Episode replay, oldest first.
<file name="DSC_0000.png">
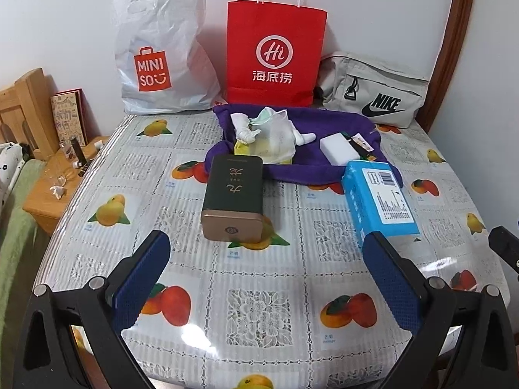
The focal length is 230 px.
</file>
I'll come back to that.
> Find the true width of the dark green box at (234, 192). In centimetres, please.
7.6 cm.
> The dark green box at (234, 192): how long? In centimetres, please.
13.0 cm.
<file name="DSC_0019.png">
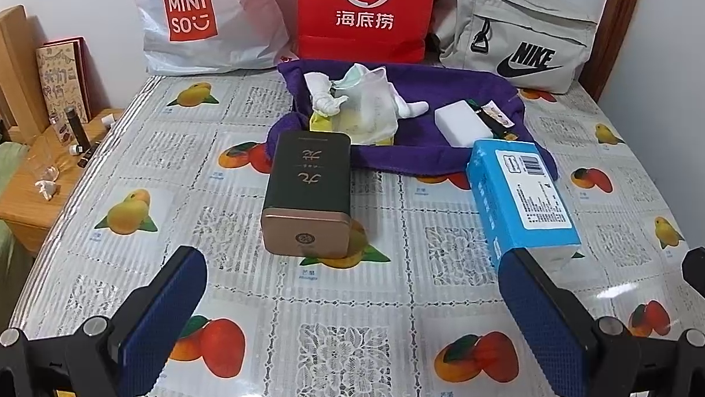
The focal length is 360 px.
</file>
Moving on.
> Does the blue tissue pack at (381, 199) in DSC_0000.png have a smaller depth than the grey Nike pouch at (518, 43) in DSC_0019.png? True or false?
True.
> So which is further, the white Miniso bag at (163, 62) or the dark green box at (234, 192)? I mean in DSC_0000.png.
The white Miniso bag.
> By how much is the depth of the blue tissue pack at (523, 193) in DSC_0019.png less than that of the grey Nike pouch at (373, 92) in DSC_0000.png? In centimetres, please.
21.3 cm.
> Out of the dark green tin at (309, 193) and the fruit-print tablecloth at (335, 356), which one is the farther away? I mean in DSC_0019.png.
The dark green tin.
